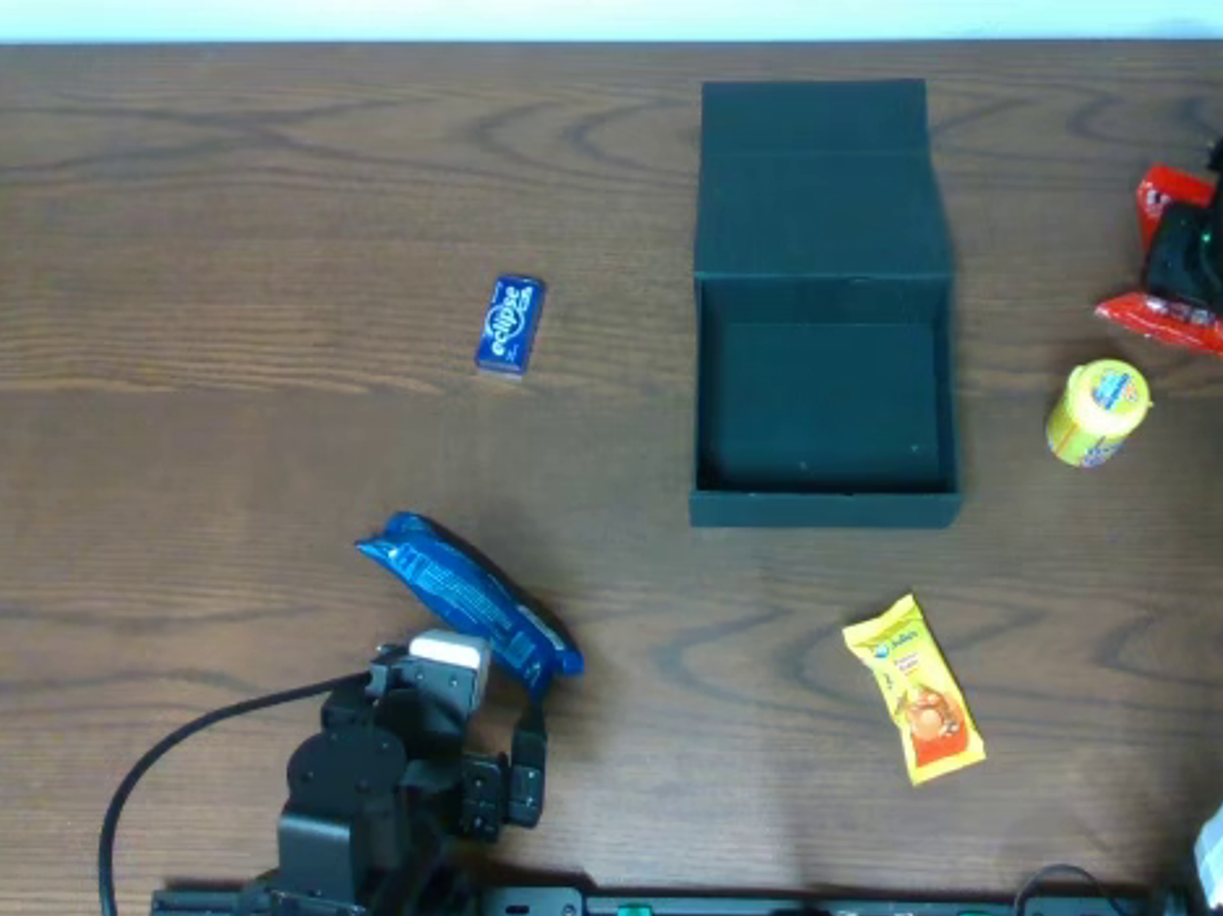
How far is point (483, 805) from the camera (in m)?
0.708
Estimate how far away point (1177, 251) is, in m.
0.869
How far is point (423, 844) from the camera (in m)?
0.658
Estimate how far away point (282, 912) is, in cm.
58.9
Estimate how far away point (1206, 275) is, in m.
0.838
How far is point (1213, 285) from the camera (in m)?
0.841
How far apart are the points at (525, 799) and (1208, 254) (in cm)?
58.4
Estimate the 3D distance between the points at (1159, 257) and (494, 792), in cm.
59.3
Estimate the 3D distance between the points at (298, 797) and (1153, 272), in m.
0.669
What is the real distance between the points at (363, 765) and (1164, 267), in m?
0.643
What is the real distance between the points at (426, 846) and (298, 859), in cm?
10.2
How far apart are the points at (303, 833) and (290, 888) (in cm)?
4.2
